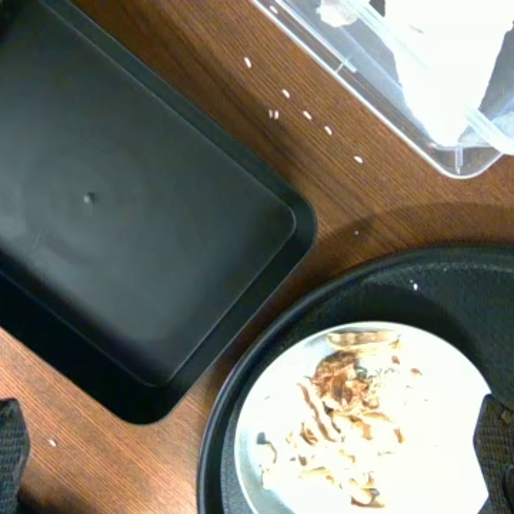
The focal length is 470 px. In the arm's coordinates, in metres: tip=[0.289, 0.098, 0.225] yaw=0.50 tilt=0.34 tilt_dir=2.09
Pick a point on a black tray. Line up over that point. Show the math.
Black tray: pixel (20, 156)
Where the gripper would land: (257, 268)
Offset right in the picture ≈ -0.165 m
Offset up in the picture ≈ 0.078 m
Picture right, in the arm's axes = (cos(yaw), sin(yaw)) = (cos(0.50), sin(0.50)) = (0.878, 0.479)
Picture up, in the arm's axes = (-sin(yaw), cos(yaw)) = (-0.479, 0.878)
Move = offset right * picture right + offset up * picture up = -0.165 * (0.878, 0.479) + 0.078 * (-0.479, 0.878) = (-0.182, -0.011) m
Goal = tip + move = (0.289, 0.098) + (-0.182, -0.011) = (0.107, 0.087) m
Length of the move = sqrt((-0.182)^2 + (-0.011)^2) = 0.182 m
Lined up already (within 0.02 m)? 0.182 >= 0.02, so no
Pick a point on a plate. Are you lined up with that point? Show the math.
Plate: pixel (436, 461)
Where the gripper would land: (257, 268)
Offset right in the picture ≈ 0.134 m
Offset up in the picture ≈ -0.144 m
Picture right, in the arm's axes = (cos(yaw), sin(yaw)) = (cos(0.50), sin(0.50)) = (0.878, 0.479)
Picture up, in the arm's axes = (-sin(yaw), cos(yaw)) = (-0.479, 0.878)
Move = offset right * picture right + offset up * picture up = 0.134 * (0.878, 0.479) + (-0.144) * (-0.479, 0.878) = (0.187, -0.062) m
Goal = tip + move = (0.289, 0.098) + (0.187, -0.062) = (0.476, 0.036) m
Length of the move = sqrt(0.187^2 + (-0.062)^2) = 0.197 m
Lined up (within 0.02 m)? 0.197 >= 0.02, so no
